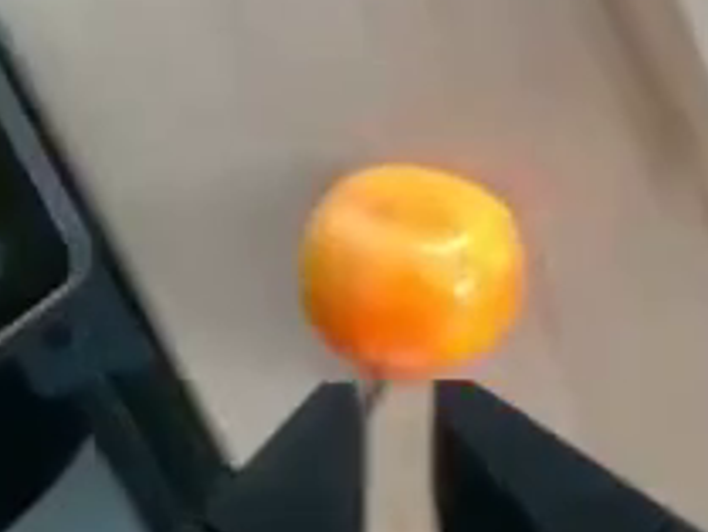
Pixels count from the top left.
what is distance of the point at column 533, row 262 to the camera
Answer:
Close to 16.3cm.
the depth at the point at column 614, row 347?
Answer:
That's 16.5cm.
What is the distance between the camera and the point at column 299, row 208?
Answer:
The depth is 16.8cm.
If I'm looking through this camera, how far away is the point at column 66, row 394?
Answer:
18.1cm, roughly.
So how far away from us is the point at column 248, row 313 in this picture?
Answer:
17.5cm.
